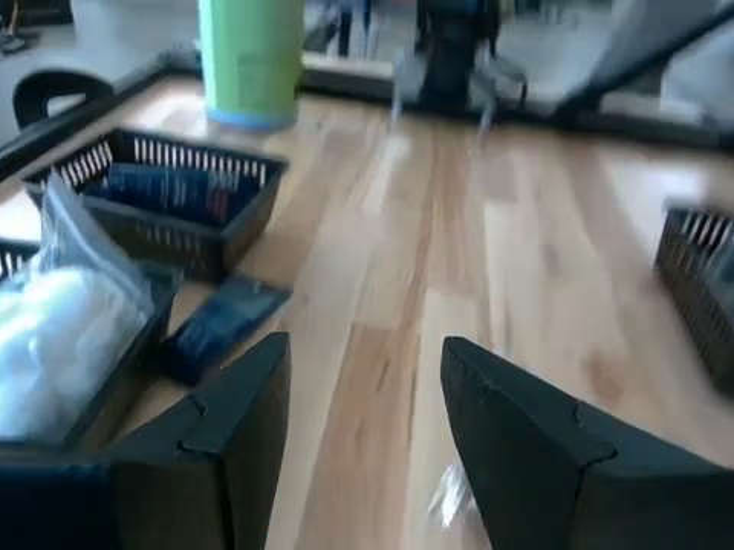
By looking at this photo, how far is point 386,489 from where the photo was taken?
0.227 metres

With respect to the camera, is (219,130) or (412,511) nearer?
(412,511)

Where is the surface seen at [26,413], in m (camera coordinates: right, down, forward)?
(-0.121, 0.049, 0.164)

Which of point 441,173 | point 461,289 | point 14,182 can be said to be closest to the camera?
point 461,289

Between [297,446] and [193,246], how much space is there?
0.451 ft

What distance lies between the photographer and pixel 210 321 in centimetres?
27.0

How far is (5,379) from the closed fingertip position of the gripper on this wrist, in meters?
0.137

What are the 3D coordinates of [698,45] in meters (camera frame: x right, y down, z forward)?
(0.343, -0.240, 0.547)

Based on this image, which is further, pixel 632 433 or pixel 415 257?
pixel 415 257

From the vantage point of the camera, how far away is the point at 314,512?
213mm

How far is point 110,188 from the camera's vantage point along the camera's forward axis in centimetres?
32.2

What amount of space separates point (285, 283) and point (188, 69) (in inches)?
17.88

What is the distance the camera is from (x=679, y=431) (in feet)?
0.913

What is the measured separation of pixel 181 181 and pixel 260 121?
0.698 feet

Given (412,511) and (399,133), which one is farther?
(399,133)

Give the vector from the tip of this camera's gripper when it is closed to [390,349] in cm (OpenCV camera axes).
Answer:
(1.4, 2.4, 18.9)

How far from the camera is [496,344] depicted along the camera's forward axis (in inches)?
12.39

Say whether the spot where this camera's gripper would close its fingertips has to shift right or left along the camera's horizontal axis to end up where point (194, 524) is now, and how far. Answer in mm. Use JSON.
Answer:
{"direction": "left", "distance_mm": 17}

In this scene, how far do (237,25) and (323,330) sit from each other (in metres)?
0.335

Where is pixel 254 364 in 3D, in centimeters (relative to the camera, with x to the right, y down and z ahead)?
(-2.0, 1.6, 8.6)

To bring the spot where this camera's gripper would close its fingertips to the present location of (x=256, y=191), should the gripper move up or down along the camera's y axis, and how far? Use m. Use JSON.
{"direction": "up", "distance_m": 0.083}

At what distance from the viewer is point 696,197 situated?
518 mm

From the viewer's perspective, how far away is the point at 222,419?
0.218 feet

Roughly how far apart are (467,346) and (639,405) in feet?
0.787

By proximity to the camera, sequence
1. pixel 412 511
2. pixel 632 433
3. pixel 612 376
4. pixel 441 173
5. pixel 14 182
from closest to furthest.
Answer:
1. pixel 632 433
2. pixel 412 511
3. pixel 612 376
4. pixel 14 182
5. pixel 441 173

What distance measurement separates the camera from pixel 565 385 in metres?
0.294

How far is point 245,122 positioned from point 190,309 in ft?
0.954
